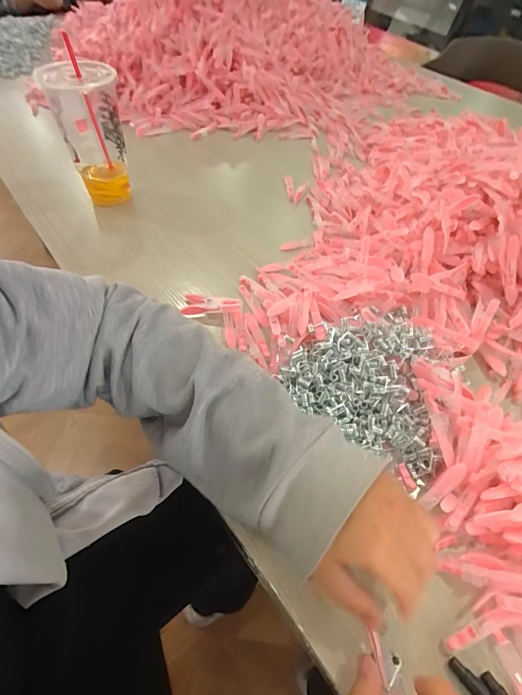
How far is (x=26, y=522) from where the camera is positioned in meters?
0.327

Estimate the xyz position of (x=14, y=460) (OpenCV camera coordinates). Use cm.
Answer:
(-20.4, 9.3, 30.0)

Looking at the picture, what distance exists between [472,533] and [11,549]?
1.270 feet

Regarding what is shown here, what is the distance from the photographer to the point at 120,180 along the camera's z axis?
59.6cm

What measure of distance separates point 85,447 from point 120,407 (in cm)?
99.7

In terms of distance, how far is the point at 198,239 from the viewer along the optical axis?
56.5cm

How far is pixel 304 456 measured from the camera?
259mm

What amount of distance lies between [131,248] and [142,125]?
37.3cm

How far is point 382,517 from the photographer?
241mm

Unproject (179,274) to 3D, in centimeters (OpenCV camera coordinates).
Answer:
(-12.2, -10.8, 53.9)

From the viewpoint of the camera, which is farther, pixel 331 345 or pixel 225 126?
pixel 225 126

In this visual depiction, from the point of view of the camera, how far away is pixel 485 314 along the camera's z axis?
458 mm

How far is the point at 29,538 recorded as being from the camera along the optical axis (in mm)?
322

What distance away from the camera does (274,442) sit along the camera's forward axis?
26.1cm

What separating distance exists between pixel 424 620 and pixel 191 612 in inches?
30.76

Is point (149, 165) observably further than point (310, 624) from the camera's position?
Yes

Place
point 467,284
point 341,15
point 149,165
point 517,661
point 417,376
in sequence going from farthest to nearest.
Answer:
point 341,15
point 149,165
point 467,284
point 417,376
point 517,661

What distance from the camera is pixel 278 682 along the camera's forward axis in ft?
2.738

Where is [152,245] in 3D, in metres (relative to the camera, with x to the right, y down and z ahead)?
(-0.169, -0.159, 0.564)

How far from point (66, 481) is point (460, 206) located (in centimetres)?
67.1

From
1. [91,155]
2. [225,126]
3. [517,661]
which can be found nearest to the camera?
[517,661]
